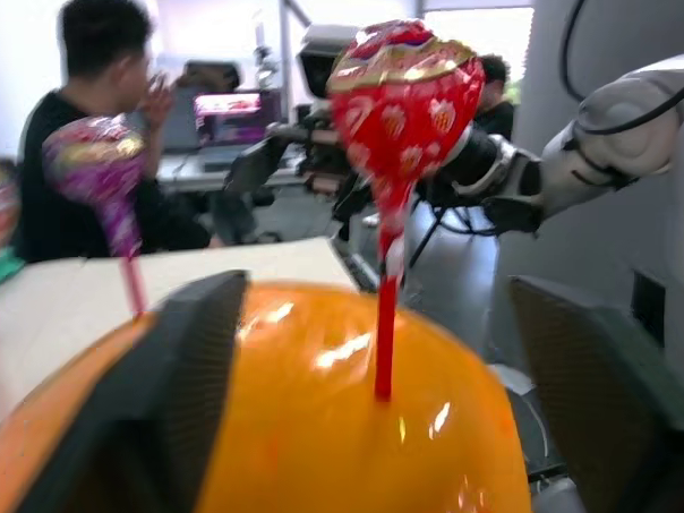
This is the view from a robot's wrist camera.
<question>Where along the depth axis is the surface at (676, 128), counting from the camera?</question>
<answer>Roughly 30.6 cm</answer>
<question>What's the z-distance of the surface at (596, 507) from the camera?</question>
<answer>Roughly 7.4 cm</answer>
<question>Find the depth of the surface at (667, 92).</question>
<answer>Roughly 30.0 cm</answer>
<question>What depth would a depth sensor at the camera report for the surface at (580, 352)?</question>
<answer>Roughly 7.6 cm</answer>
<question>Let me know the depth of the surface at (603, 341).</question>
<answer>Roughly 7.0 cm</answer>
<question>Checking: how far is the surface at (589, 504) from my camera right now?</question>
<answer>Roughly 7.6 cm</answer>
